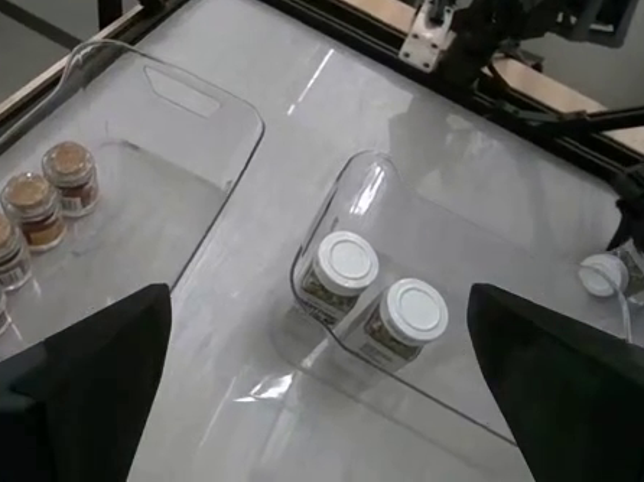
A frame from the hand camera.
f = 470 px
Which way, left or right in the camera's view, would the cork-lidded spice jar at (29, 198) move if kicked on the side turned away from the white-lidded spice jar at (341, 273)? Right
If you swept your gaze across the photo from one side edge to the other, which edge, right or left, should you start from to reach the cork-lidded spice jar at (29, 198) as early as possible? Left
